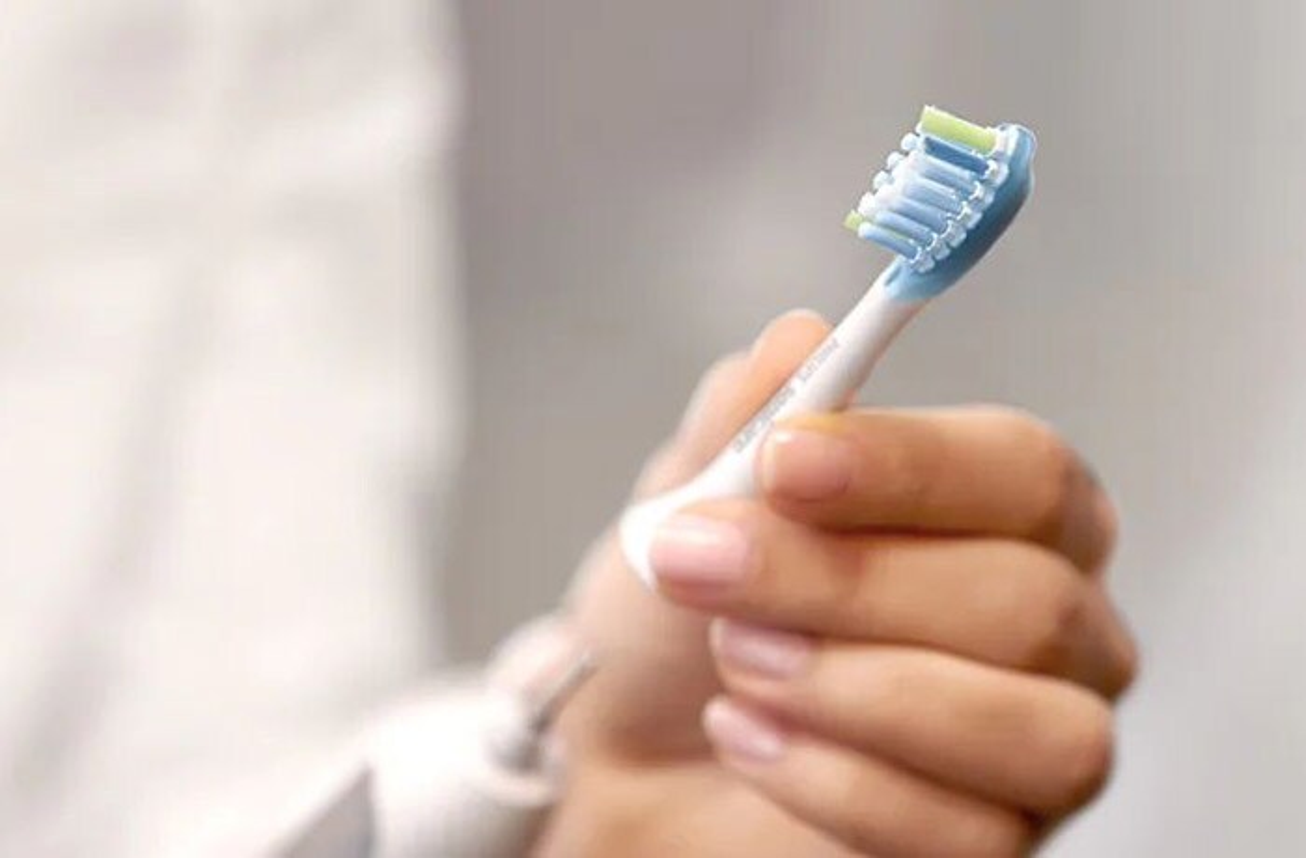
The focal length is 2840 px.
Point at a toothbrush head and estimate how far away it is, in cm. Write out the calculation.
Pixel: (944, 200)
Opposite edges: (885, 288), (1006, 125)
Apparent size = √((1006 - 885)² + (288 - 125)²) = 203 px
Actual size ≈ 2.6 cm
Depth = focal length · actual size / apparent size = 2840 · 2.6 / 203 = 36.4 cm
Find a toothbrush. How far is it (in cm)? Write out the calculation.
Pixel: (930, 260)
Opposite edges: (639, 573), (1012, 125)
Apparent size = √((1012 - 639)² + (573 - 125)²) = 583 px
Actual size ≈ 7.4 cm
Depth = focal length · actual size / apparent size = 2840 · 7.4 / 583 = 36.0 cm
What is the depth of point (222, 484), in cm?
51.8
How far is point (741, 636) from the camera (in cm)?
43.0
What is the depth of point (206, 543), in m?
0.512
